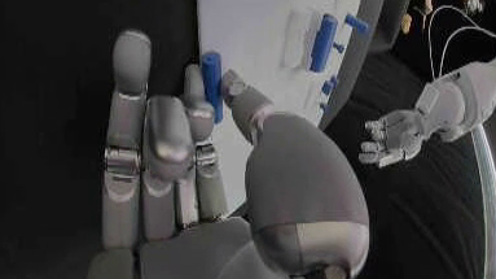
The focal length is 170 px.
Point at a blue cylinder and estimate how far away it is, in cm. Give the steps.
Position in the image: (324, 38)
Edge pixels: (314, 72), (331, 16)
Span in the image = √((331 − 314)² + (72 − 16)²) = 59 px
Actual span ≈ 6.0 cm
Distance from the camera = focal length × actual span / span in the image = 170 × 6.0 / 59 = 17.3 cm
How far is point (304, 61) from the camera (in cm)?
22.4
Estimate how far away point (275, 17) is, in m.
0.153
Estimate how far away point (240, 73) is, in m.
0.161
